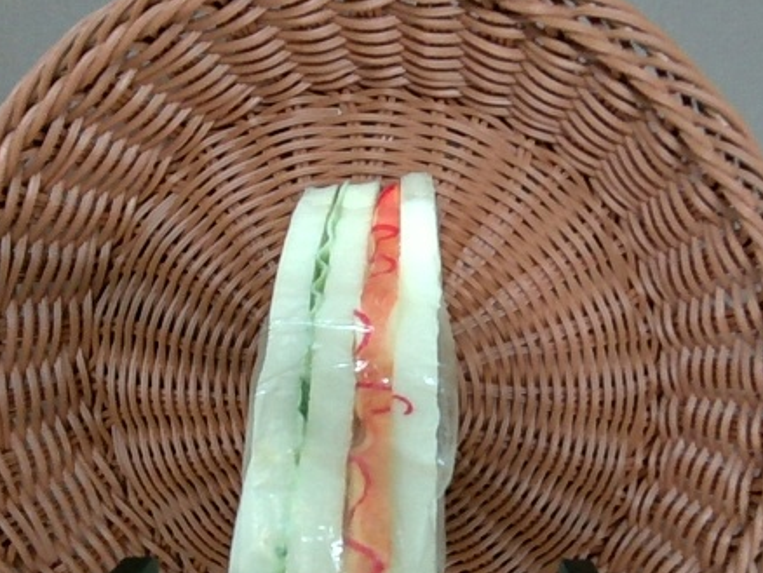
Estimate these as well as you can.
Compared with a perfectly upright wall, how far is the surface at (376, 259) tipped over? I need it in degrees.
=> Around 52°
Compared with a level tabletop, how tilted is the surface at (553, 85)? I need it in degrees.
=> Around 64°
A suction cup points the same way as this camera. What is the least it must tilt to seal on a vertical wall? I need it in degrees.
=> Around 84°
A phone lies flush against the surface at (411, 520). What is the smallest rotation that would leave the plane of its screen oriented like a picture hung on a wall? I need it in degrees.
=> Around 51°
